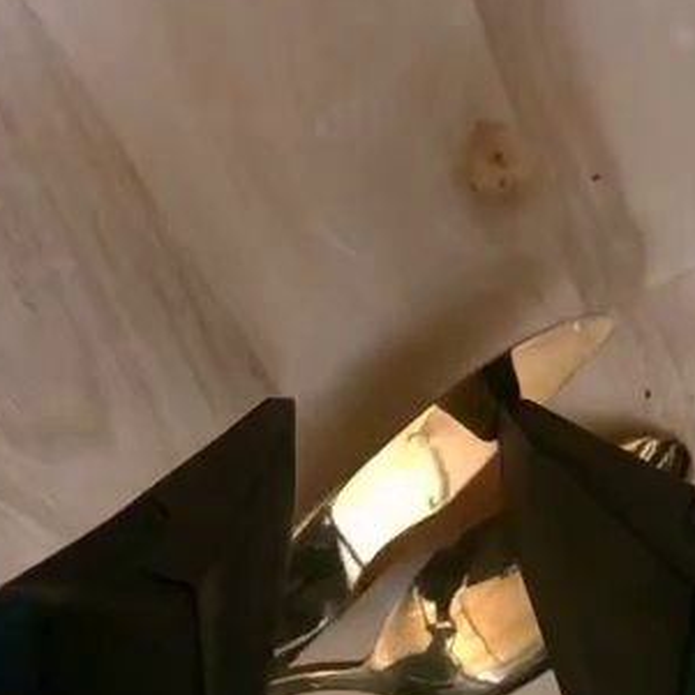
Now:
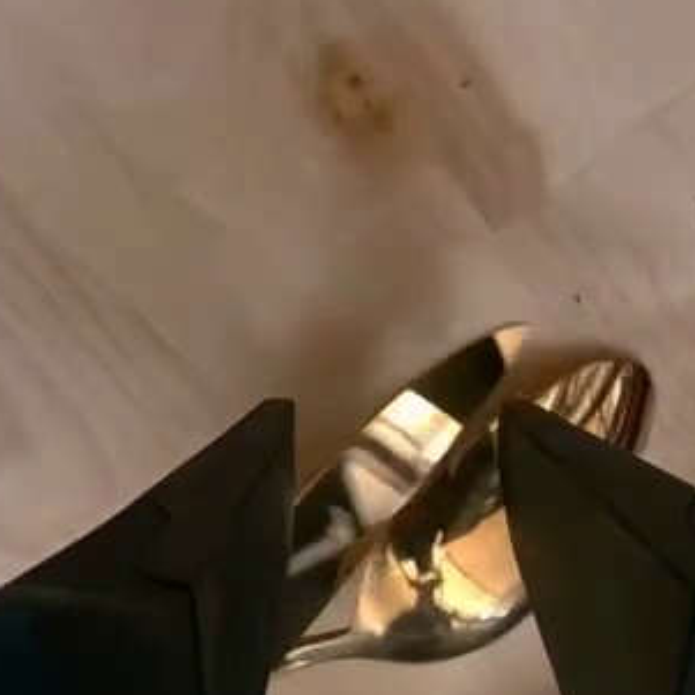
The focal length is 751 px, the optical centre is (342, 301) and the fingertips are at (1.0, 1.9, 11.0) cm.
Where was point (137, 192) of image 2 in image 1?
[271, 220]
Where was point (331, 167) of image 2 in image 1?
[458, 229]
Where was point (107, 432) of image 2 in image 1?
[183, 439]
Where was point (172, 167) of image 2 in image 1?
[308, 200]
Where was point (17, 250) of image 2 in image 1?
[147, 256]
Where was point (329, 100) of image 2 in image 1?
[470, 171]
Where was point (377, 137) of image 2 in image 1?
[505, 211]
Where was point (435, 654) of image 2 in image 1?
out of view
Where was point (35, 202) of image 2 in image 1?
[175, 214]
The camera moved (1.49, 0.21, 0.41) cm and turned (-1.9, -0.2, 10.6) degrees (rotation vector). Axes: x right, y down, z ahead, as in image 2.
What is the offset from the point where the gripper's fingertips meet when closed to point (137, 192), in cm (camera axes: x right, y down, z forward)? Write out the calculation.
In image 1: (271, 220)
Lens distortion: small
Without the rotation = (271, 220) rotated by (1.9, 0.2, -10.6) degrees = (257, 209)
Shift in x = 257 - 137 = 120 px
Pixels from centre = 257 - 342 = -85 px
Depth = (focal length × move right - pixels from centre × move ahead) / shift = (751 × 1.49 - (-85) × 0.41) / 120 = (1118.99 - (-34.85)) / 120 = 1153.84 / 120 = 9.6 cm
Right of the camera = (x - centre x) × depth / focal length = (137 - 342) × 9.6 / 751 = -2.6 cm
Down from the camera = (y - centre y) × depth / focal length = (192 - 301) × 9.6 / 751 = -1.4 cm
Offset = (right, down, depth) - fingertips = (-2.6, -1.4, 9.6) - (1.0, 1.9, 11.0) = (-3.6, -3.3, -1.4) cm
Would the fingertips close on that exact spot? no
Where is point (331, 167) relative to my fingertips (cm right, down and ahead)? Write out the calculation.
In image 1: (458, 229)
Lens distortion: small
Without the rotation = (458, 229) rotated by (1.9, 0.2, -10.6) degrees = (444, 183)
Shift in x = 444 - 331 = 113 px
Pixels from centre = 444 - 342 = 102 px
Depth = (focal length × move right - pixels from centre × move ahead) / shift = (751 × 1.49 - 102 × 0.41) / 113 = (1118.99 - 41.82) / 113 = 1077.17 / 113 = 9.5 cm
Right of the camera = (x - centre x) × depth / focal length = (331 - 342) × 9.5 / 751 = -0.1 cm
Down from the camera = (y - centre y) × depth / focal length = (167 - 301) × 9.5 / 751 = -1.7 cm
Offset = (right, down, depth) - fingertips = (-0.1, -1.7, 9.5) - (1.0, 1.9, 11.0) = (-1.1, -3.6, -1.5) cm
Would the fingertips close on that exact spot? no
